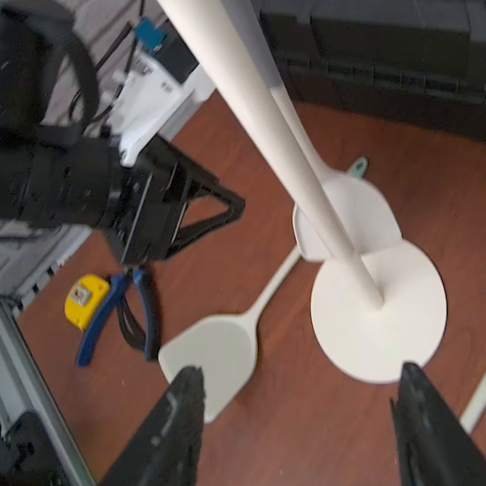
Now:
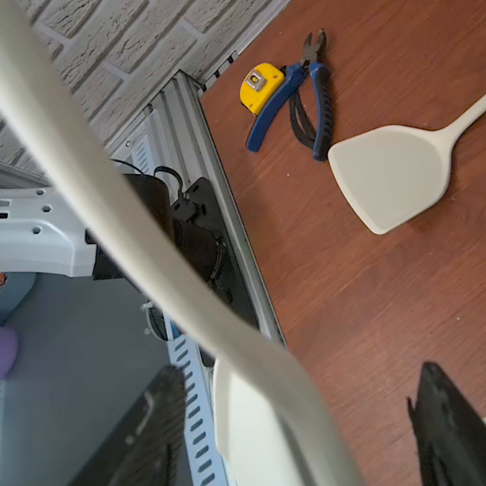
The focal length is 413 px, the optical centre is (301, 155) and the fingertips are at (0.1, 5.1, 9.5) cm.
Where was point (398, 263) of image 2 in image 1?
[230, 441]
